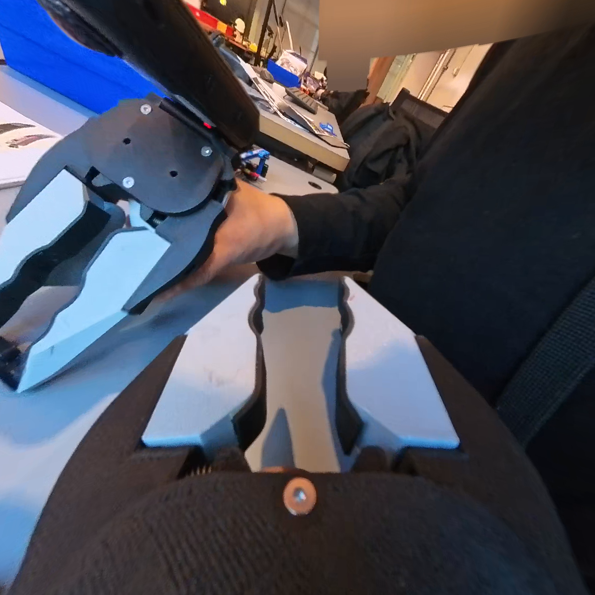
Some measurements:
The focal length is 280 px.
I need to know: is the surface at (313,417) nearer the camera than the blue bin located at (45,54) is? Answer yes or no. Yes
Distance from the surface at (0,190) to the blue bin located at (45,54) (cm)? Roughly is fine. Approx. 33 cm
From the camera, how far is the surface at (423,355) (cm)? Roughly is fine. Approx. 8 cm
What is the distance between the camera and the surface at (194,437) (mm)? Approx. 63 mm
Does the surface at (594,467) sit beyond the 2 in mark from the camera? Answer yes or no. Yes
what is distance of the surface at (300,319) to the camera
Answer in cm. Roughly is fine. Approx. 27 cm
